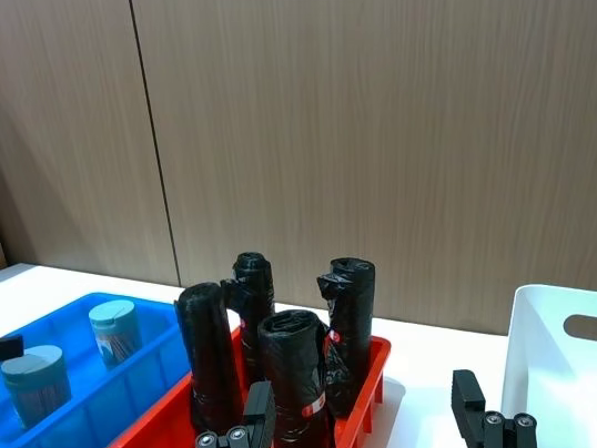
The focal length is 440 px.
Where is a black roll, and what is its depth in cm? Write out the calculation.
Position in the image: (346, 287)
Edge pixels: (346, 257), (346, 416)
Size in pixels = 416 - 257 = 159 px
Real size ≈ 16.6 cm
Depth = focal length · real size / size in pixels = 440 · 16.6 / 159 = 45.9 cm
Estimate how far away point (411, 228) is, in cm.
60.1
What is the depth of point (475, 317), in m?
0.619
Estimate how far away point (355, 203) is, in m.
0.613
